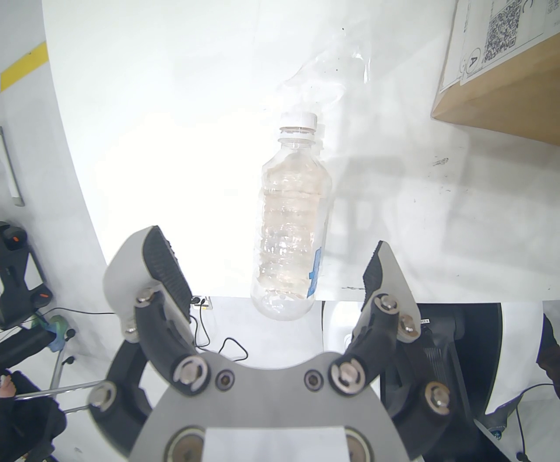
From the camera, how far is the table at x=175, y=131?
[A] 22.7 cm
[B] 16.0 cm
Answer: A
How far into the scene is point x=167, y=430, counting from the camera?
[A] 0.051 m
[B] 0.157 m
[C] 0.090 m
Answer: A
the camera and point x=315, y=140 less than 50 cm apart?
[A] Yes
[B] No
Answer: A
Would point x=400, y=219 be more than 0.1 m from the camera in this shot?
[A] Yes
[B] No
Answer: A
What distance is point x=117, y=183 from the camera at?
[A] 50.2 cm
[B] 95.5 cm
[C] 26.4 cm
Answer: C
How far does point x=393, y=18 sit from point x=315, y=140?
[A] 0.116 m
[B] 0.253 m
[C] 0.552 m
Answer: A
